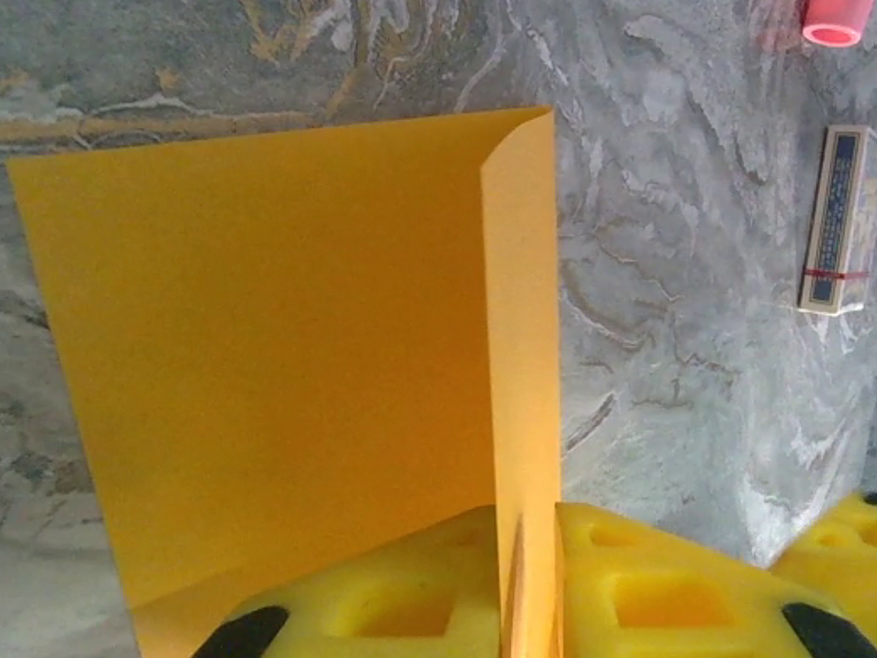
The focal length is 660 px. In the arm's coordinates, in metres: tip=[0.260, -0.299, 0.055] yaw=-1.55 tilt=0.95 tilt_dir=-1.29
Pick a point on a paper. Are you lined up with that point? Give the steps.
Paper: pixel (279, 375)
Going straight down, the gripper lands at: (402, 482)
Offset right in the image ≈ -0.018 m
Offset up in the image ≈ 0.022 m
Image right, in the arm's axes = (cos(yaw), sin(yaw)) = (cos(-1.55), sin(-1.55)) = (0.021, -1.000)
Image up, in the arm's axes = (-sin(yaw), cos(yaw)) = (1.000, 0.021)
Move = offset right * image right + offset up * image up = -0.018 * (0.021, -1.000) + 0.022 * (1.000, 0.021) = (0.022, 0.018) m
Target = tip + move = (0.260, -0.299) + (0.022, 0.018) = (0.282, -0.281) m
Distance to move = sqrt(0.022^2 + 0.018^2) = 0.028 m
Lined up (within 0.02 m)? 0.028 >= 0.02, so no
